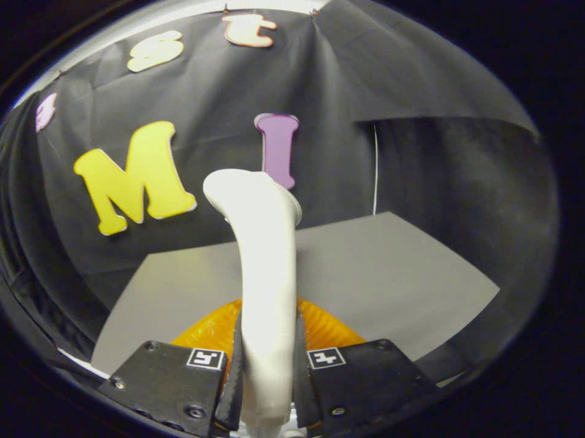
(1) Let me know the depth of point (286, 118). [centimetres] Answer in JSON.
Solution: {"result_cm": 50.4}
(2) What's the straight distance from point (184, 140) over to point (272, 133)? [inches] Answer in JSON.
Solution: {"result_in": 9.9}
